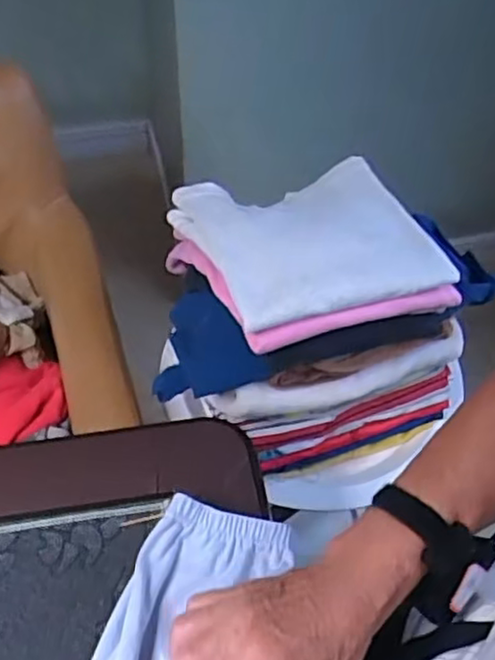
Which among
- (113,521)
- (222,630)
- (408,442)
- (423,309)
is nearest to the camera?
(222,630)

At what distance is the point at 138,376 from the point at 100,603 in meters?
1.036

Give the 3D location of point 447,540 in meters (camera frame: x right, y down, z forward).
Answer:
(0.136, 0.144, 0.458)

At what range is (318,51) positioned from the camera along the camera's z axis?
1.036m

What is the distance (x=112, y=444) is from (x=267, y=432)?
21.1 cm

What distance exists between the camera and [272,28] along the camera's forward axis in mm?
914

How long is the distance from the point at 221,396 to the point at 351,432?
0.670 ft

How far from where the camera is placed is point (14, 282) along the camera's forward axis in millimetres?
1066

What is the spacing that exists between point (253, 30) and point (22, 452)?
0.602m

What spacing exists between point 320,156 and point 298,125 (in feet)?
0.470

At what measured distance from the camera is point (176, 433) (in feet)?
2.089

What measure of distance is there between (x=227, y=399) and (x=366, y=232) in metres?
0.236

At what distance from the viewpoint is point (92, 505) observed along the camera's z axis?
1.931 feet

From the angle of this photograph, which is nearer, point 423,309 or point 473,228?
point 423,309

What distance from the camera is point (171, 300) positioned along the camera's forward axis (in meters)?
1.583

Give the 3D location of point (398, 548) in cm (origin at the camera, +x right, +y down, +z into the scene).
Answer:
(10.0, 14.5, 44.3)

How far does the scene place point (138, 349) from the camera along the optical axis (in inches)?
60.81

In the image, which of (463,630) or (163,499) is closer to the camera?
(463,630)

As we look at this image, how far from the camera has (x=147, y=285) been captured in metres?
1.537

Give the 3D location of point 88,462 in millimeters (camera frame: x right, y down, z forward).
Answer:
(-147, 123, 615)

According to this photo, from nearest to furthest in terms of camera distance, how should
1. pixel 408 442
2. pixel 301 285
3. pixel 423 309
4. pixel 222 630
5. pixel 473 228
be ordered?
pixel 222 630, pixel 301 285, pixel 423 309, pixel 408 442, pixel 473 228

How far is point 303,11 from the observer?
0.897m

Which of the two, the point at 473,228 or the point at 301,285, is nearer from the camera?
the point at 301,285
